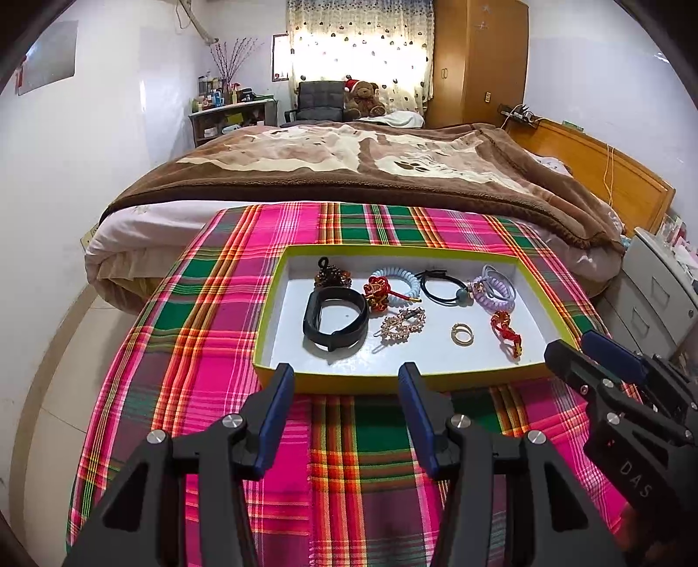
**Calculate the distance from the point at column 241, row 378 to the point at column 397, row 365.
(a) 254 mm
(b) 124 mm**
(b)

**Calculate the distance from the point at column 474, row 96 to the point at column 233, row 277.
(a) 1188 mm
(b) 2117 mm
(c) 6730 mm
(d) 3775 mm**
(b)

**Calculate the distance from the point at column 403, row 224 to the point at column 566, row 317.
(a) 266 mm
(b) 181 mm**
(a)

